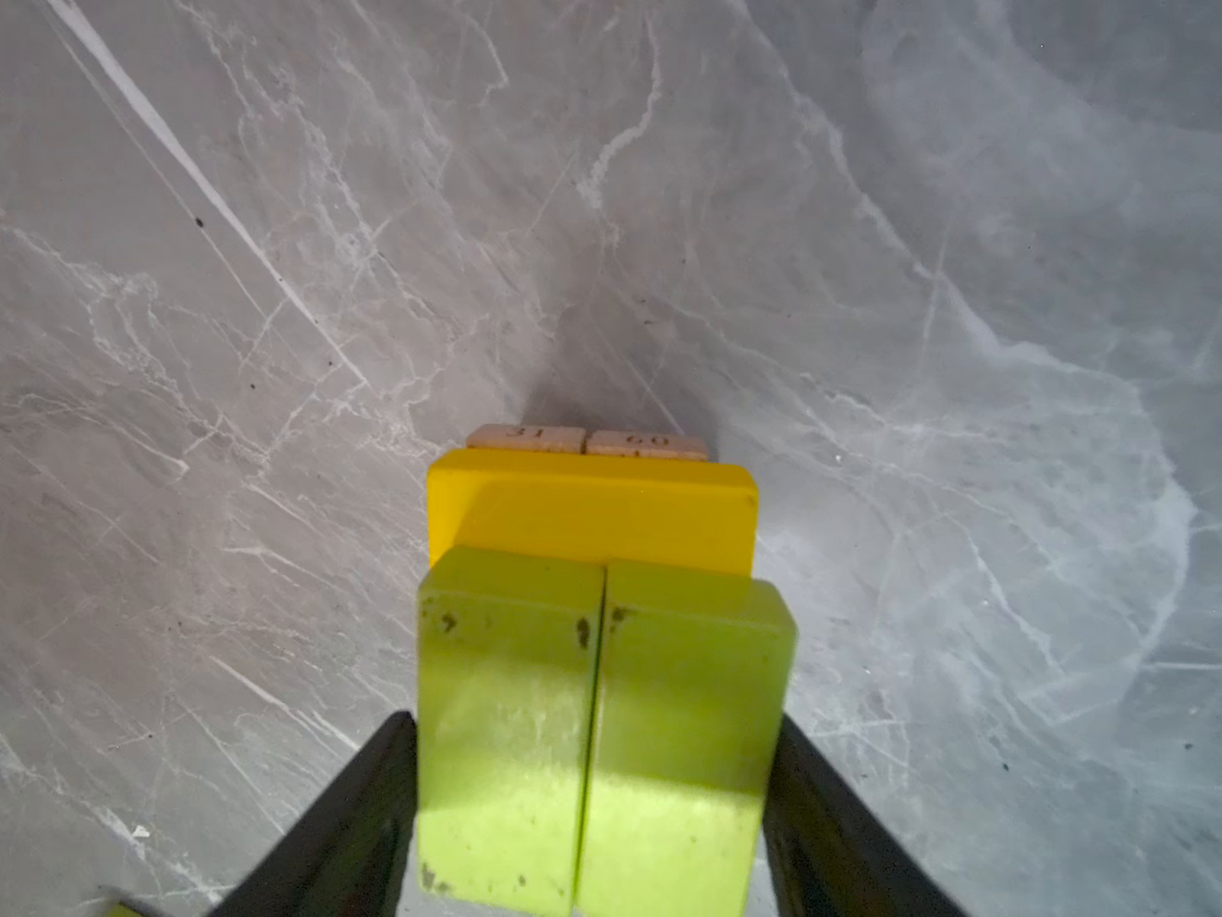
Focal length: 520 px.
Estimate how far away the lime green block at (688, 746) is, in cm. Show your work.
Real size ≈ 2.9 cm
Endpoints: (593, 737), (773, 755)
Size in the image = sqrt((773 - 593)^2 + (755 - 737)^2) = 181 px
Depth = focal length * real size / size in the image = 520 * 2.9 / 181 = 8.3 cm
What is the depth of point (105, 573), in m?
0.18
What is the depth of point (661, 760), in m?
0.08
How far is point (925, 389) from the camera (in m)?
0.14
